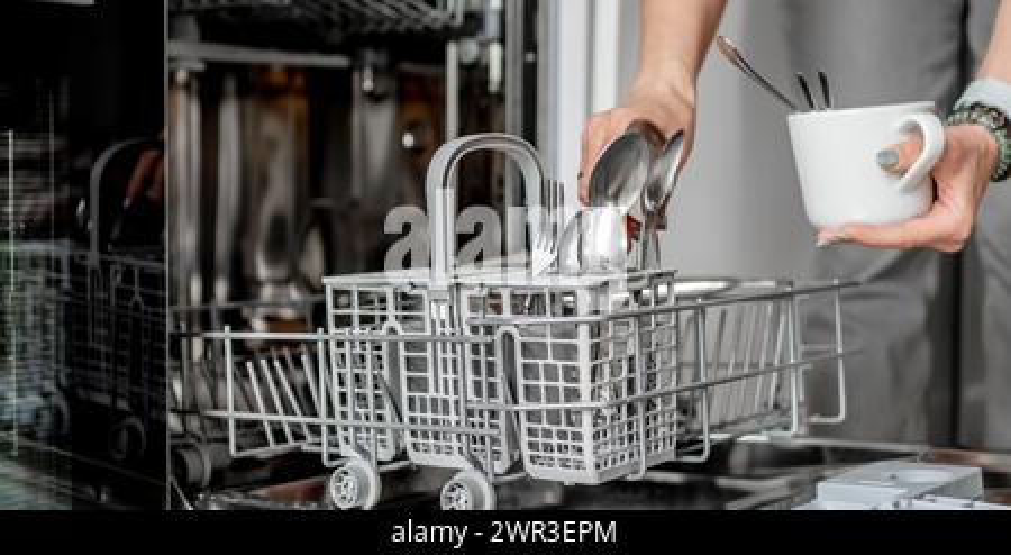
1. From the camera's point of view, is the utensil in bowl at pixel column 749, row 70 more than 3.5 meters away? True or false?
false
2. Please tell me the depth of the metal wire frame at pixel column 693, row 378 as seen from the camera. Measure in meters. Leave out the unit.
1.90
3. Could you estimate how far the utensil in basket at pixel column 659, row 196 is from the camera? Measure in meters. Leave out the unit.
1.74
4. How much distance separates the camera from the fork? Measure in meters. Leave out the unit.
1.67
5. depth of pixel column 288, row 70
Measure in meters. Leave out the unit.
2.63
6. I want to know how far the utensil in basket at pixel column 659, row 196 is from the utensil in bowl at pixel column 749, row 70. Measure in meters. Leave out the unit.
0.14
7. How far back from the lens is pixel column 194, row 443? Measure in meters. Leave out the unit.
1.94
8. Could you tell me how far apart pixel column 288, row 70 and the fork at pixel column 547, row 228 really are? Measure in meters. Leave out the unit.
1.02
